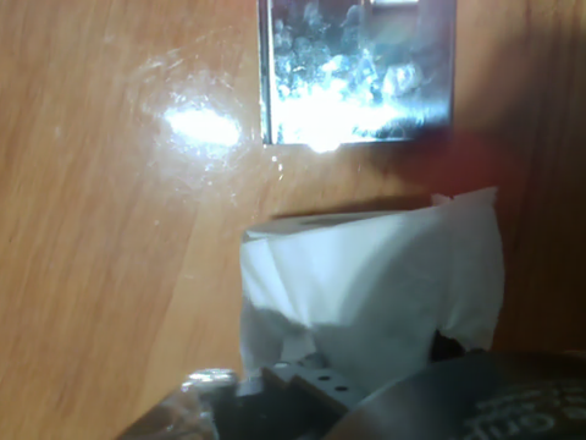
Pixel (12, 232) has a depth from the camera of 303 mm.
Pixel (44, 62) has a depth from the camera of 291 mm.
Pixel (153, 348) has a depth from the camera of 313 mm.
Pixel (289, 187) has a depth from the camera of 302 mm.
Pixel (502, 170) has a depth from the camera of 302 mm.
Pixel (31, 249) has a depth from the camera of 304 mm.
